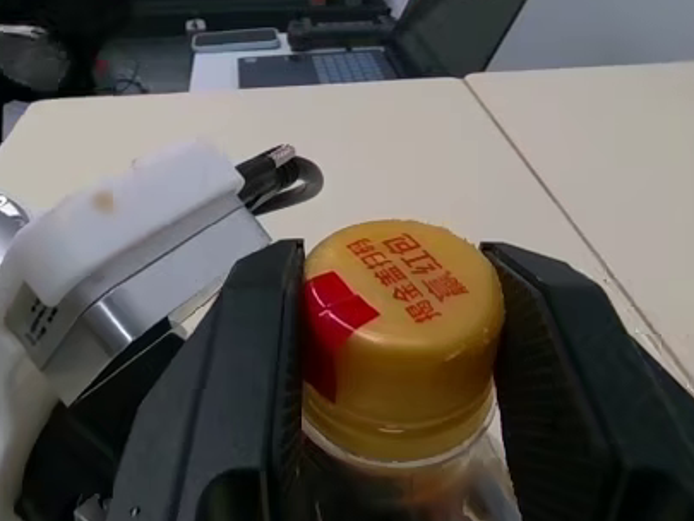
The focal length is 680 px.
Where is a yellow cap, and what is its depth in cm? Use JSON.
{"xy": [403, 299], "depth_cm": 8.4}
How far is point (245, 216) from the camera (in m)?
0.125
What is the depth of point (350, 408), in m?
0.083
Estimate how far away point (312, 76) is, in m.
0.912
